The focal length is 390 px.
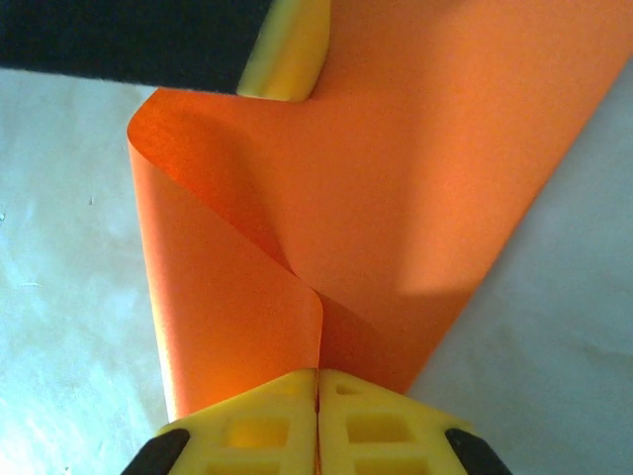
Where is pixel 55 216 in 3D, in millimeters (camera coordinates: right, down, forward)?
(-91, -9, 134)

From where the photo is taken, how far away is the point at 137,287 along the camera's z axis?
11.9 centimetres

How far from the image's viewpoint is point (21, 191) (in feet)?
0.465

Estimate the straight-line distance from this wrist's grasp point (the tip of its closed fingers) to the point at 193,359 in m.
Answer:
0.036

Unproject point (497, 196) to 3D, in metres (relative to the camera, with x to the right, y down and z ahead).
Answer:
(0.038, -0.009, 0.081)

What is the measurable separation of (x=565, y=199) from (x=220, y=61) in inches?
2.80

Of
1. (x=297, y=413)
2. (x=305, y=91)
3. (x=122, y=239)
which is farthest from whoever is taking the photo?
(x=122, y=239)

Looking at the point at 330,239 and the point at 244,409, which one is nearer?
the point at 244,409

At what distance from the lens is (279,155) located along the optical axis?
0.100m

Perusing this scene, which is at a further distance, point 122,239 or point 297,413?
point 122,239

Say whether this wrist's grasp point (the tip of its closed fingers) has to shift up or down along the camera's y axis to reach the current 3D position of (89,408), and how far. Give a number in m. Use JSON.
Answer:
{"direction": "down", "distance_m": 0.018}

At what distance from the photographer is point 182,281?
107 millimetres

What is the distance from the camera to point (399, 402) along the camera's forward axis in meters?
0.072

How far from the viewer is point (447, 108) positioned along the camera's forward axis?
0.084 meters

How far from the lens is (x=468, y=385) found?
0.084 meters

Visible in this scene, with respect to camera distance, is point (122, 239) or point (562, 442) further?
point (122, 239)

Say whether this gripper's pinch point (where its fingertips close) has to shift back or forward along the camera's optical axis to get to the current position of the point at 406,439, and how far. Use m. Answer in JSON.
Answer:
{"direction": "back", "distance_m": 0.026}

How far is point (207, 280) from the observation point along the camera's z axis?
0.105 metres

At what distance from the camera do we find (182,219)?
0.109m

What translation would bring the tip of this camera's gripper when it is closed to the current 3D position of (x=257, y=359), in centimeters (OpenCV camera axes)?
(-1.6, -0.6, 0.5)

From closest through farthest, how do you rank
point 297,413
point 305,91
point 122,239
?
point 297,413, point 305,91, point 122,239

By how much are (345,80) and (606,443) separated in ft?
0.308

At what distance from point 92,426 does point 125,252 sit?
0.057 m

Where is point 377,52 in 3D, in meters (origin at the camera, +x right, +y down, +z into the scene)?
(0.014, -0.044, 0.091)

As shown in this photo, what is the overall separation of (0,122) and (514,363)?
0.624 feet

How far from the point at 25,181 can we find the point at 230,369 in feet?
0.358
